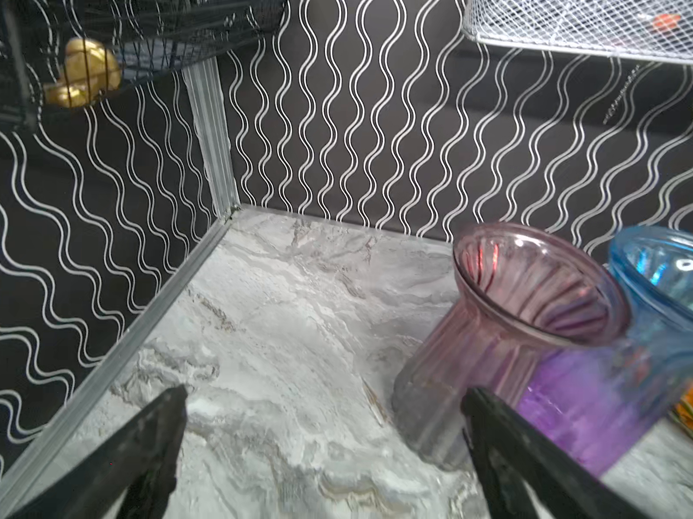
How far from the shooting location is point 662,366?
0.643ft

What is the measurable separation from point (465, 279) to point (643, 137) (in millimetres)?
464

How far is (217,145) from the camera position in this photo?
51.1cm

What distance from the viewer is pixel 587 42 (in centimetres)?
27.5

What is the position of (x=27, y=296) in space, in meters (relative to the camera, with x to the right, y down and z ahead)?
(-0.322, 0.036, 0.274)

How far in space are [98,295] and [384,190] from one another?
468 millimetres

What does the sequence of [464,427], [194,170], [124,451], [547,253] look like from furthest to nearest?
[194,170], [464,427], [547,253], [124,451]

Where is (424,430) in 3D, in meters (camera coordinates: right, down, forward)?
(0.070, 0.146, 0.278)

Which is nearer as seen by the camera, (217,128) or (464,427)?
(464,427)

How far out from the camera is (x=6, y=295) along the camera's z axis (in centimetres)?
25.5

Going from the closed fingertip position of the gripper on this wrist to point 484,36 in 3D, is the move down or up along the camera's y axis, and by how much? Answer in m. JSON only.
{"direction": "up", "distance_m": 0.251}

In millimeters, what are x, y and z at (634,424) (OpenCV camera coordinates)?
(202, 108, 224)

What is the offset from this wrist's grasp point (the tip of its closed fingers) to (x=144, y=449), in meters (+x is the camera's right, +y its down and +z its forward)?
(-0.046, 0.000, -0.024)

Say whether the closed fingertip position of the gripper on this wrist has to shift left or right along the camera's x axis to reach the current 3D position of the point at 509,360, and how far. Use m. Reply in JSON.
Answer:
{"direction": "right", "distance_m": 0.111}

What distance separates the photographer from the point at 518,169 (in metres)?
0.489

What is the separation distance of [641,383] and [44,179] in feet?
1.707

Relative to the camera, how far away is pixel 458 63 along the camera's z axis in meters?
0.425

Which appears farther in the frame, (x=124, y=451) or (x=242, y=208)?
(x=242, y=208)

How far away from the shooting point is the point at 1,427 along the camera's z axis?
0.904ft

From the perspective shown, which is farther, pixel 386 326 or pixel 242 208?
pixel 242 208

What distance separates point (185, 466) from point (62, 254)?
0.816ft

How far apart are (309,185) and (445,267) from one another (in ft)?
0.960

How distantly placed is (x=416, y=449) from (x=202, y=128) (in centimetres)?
54.4

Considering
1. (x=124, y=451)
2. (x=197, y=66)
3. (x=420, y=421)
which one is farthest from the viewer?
(x=197, y=66)

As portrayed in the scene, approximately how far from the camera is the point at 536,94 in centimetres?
43.1

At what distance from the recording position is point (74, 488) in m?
0.054

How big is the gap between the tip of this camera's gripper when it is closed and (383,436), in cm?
25.6
